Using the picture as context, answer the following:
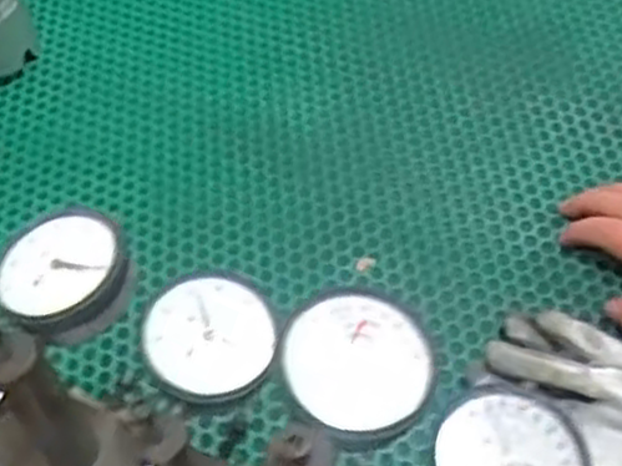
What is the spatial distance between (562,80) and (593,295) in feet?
0.746

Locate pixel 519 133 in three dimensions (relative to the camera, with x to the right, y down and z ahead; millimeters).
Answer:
(164, -79, 756)

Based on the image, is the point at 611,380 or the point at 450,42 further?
the point at 450,42

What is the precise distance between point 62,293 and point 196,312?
0.053 m

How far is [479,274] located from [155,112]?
297 mm

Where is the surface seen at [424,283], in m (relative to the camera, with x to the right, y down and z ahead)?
(0.077, 0.034, 0.656)

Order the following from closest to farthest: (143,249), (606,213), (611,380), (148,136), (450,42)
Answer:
(143,249)
(611,380)
(606,213)
(148,136)
(450,42)

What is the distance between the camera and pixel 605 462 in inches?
22.30

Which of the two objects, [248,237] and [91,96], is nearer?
[248,237]

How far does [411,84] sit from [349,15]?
112mm

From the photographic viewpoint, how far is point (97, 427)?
0.445 m

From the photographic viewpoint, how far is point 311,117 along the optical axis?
0.774 m

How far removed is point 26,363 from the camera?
36.0 centimetres

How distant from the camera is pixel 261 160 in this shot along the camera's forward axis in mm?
735

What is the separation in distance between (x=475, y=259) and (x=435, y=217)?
4.5 centimetres

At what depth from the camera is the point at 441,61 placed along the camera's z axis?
0.825m

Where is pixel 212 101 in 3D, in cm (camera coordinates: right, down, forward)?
(-8.2, -10.9, 78.1)

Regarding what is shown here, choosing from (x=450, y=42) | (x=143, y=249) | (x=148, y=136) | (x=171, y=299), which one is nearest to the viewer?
(x=171, y=299)

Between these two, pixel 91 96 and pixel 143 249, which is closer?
pixel 143 249

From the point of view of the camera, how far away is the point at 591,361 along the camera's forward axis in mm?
565

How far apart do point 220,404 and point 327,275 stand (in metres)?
0.304

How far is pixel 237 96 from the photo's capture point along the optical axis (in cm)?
78.8

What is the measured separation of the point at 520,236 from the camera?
68.2 centimetres
